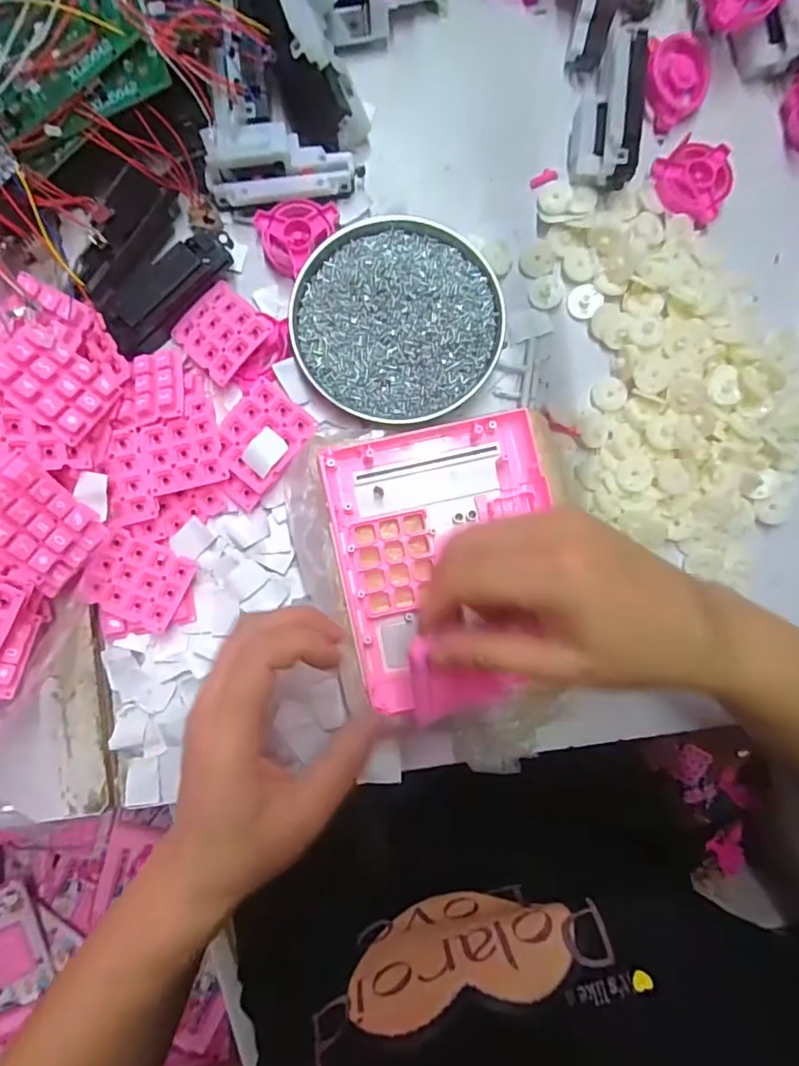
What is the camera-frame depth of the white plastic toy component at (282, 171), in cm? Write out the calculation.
Opposite edges: (205, 173), (354, 157)
Real size across the view: about 9.8 cm
Apparent size = sqrt((354 - 205)^2 + (173 - 157)^2) = 150 px
Focal length: about 550 px
Depth = focal length * real size / apparent size = 550 * 9.8 / 150 = 35.9 cm
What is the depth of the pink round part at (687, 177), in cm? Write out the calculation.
Opposite edges: (695, 141), (696, 229)
Real size across the view: about 6.0 cm
Apparent size = sqrt((696 - 695)^2 + (229 - 141)^2) = 88 px
Depth = focal length * real size / apparent size = 550 * 6.0 / 88 = 37.5 cm
